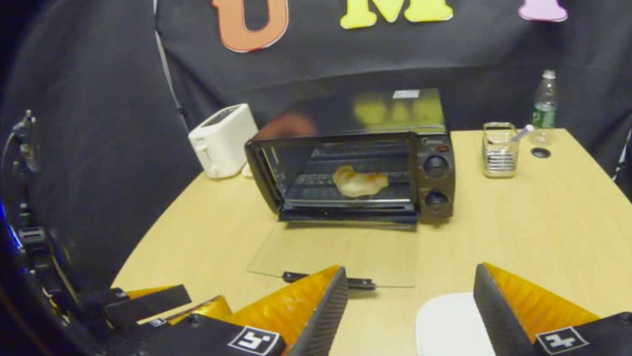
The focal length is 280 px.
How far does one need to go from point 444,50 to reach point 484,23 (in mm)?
162

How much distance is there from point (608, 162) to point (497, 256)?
91.1 centimetres

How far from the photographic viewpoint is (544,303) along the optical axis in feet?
0.24

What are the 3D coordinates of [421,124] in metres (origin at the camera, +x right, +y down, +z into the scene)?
(0.148, -0.088, 0.371)

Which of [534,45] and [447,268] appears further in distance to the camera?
[534,45]

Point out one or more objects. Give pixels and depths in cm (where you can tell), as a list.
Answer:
- green-labelled bottle (544, 100): 48.4 cm
- black electric oven (359, 161): 57.5 cm
- white toaster (222, 140): 69.9 cm
- glass holder (498, 149)
- white plate (454, 335): 25.1 cm

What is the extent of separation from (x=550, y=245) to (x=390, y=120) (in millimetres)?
345

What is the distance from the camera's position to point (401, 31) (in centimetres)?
69.3

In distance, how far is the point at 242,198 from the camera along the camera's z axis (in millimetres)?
671

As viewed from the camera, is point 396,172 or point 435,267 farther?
point 396,172

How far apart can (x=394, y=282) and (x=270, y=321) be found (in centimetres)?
30.9

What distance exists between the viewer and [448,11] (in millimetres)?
606

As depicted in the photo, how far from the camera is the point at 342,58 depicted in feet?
2.62

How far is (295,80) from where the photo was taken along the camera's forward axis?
886 mm

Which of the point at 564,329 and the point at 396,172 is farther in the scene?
the point at 396,172

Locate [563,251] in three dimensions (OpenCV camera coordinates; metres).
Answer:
(0.356, 0.140, 0.281)

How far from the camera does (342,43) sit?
0.77 m

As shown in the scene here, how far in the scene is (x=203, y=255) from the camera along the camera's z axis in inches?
20.56
